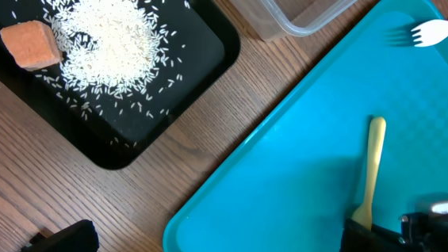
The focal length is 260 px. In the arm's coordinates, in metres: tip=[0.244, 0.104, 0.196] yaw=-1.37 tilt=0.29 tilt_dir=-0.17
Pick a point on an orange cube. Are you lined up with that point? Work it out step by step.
Orange cube: at (27, 36)
Spot straight below the gripper: (199, 140)
Offset right in the picture ≈ -0.157 m
Offset up in the picture ≈ 0.102 m
Picture right, in the arm's axes = (cos(yaw), sin(yaw)) = (cos(-1.37), sin(-1.37)) = (0.199, -0.980)
Picture up, in the arm's axes = (-sin(yaw), cos(yaw)) = (0.980, 0.199)
Move = offset right × picture right + offset up × picture up = -0.157 × (0.199, -0.980) + 0.102 × (0.980, 0.199) = (0.069, 0.174) m
New position = tip + move = (0.244, 0.104) + (0.069, 0.174) = (0.313, 0.278) m
Length of the move = √(0.069² + 0.174²) = 0.187 m
Lined up (within 0.02 m)? 0.187 ≥ 0.02, so no
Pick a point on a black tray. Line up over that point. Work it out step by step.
Black tray: at (207, 34)
Spot straight below the gripper: (199, 140)
Offset right in the picture ≈ 0.009 m
Offset up in the picture ≈ 0.114 m
Picture right, in the arm's axes = (cos(yaw), sin(yaw)) = (cos(-1.37), sin(-1.37)) = (0.199, -0.980)
Picture up, in the arm's axes = (-sin(yaw), cos(yaw)) = (0.980, 0.199)
Move = offset right × picture right + offset up × picture up = 0.009 × (0.199, -0.980) + 0.114 × (0.980, 0.199) = (0.114, 0.014) m
New position = tip + move = (0.244, 0.104) + (0.114, 0.014) = (0.358, 0.118) m
Length of the move = √(0.114² + 0.014²) = 0.115 m
Lined up before the move (within 0.02 m)? 0.115 ≥ 0.02, so no
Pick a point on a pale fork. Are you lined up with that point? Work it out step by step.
Pale fork: at (436, 28)
Spot straight below the gripper: (199, 140)
Offset right in the picture ≈ 0.250 m
Offset up in the picture ≈ 0.123 m
Picture right, in the arm's axes = (cos(yaw), sin(yaw)) = (cos(-1.37), sin(-1.37)) = (0.199, -0.980)
Picture up, in the arm's axes = (-sin(yaw), cos(yaw)) = (0.980, 0.199)
Move = offset right × picture right + offset up × picture up = 0.250 × (0.199, -0.980) + 0.123 × (0.980, 0.199) = (0.170, -0.221) m
New position = tip + move = (0.244, 0.104) + (0.170, -0.221) = (0.414, -0.117) m
Length of the move = √(0.170² + (-0.221)²) = 0.279 m
Lined up (within 0.02 m)? 0.279 ≥ 0.02, so no
